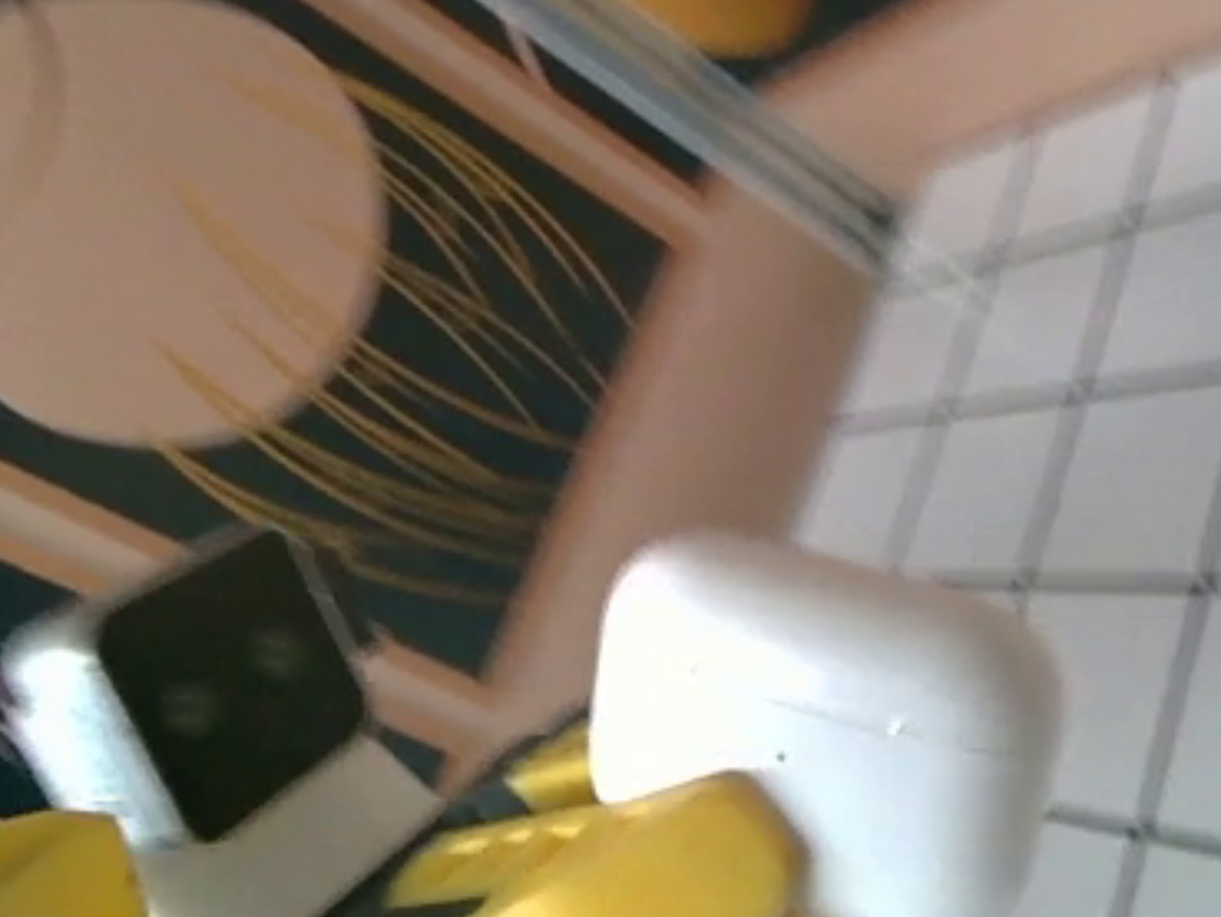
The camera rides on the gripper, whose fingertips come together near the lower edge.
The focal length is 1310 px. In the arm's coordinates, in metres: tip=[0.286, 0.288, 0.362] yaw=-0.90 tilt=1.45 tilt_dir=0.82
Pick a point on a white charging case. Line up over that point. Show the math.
White charging case: at (891, 706)
Spot straight below the gripper: below the image
Offset right in the image: about -0.016 m
Offset up in the image: about 0.043 m
Image right, in the arm's axes = (cos(yaw), sin(yaw)) = (cos(-0.90), sin(-0.90)) = (0.622, -0.783)
Image up, in the arm's axes = (-sin(yaw), cos(yaw)) = (0.783, 0.622)
Move = offset right * image right + offset up * image up = -0.016 * (0.622, -0.783) + 0.043 * (0.783, 0.622) = (0.024, 0.039) m
Goal = tip + move = (0.286, 0.288) + (0.024, 0.039) = (0.310, 0.327) m
Length of the move = sqrt(0.024^2 + 0.039^2) = 0.046 m
Lined up already (within 0.02 m)? 0.046 >= 0.02, so no
